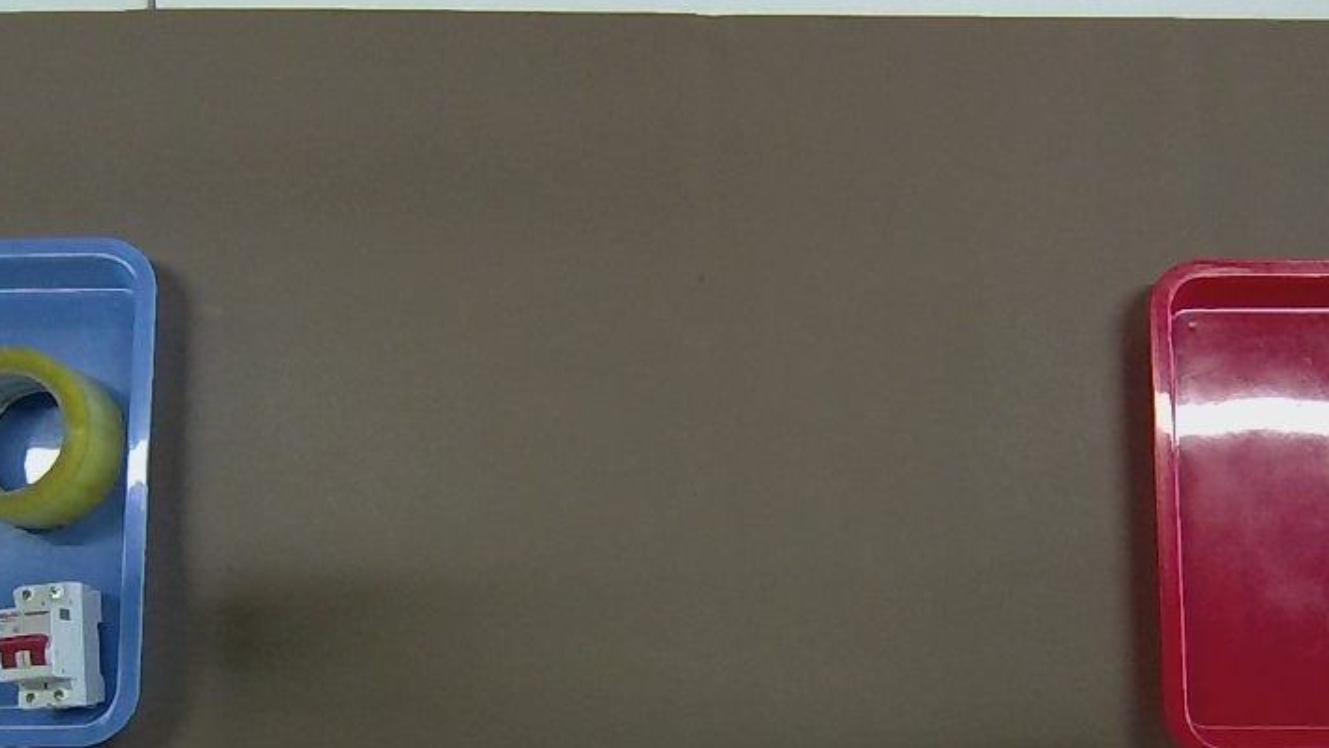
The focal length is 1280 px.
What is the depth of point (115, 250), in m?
0.850
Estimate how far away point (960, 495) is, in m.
0.861
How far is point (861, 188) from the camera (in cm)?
88.3
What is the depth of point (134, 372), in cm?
84.8
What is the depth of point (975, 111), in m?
0.890
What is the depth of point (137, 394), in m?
0.845
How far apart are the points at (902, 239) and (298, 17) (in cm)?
44.9
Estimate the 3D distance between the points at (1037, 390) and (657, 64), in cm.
34.7
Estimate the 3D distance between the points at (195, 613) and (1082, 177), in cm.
67.0
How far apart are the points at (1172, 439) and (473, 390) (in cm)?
46.6
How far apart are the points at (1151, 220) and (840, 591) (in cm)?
33.6
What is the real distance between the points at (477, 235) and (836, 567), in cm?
33.5
